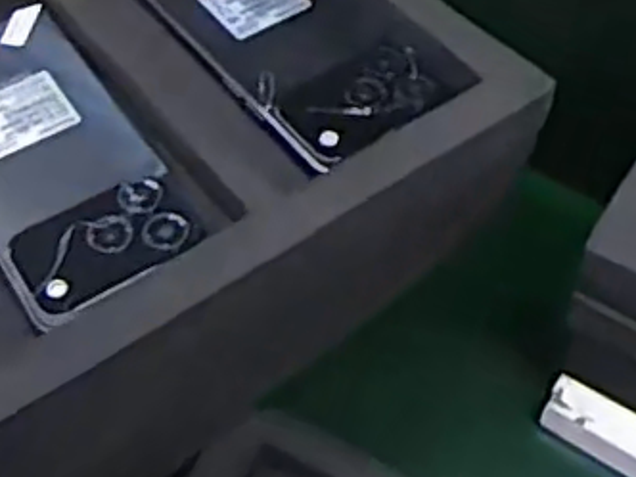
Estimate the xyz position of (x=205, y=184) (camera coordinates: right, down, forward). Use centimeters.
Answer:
(-4.3, -2.1, 42.2)

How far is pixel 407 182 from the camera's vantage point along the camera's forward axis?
0.43m

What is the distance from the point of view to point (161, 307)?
392mm

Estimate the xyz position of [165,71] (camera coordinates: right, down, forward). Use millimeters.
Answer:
(-65, -71, 465)

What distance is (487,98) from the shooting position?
44.8 cm

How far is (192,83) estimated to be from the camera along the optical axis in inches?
18.14

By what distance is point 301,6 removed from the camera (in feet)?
1.62

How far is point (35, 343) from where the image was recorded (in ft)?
1.25

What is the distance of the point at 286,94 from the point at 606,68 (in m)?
0.41

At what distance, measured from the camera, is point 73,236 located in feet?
1.33

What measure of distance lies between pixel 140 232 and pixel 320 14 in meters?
0.14

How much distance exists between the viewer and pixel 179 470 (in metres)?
0.52

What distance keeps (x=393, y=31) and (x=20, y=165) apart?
16.7 cm

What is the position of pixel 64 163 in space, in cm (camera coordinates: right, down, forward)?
(-10.1, -3.0, 43.7)

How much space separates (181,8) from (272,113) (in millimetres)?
81

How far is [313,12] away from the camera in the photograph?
1.605 feet
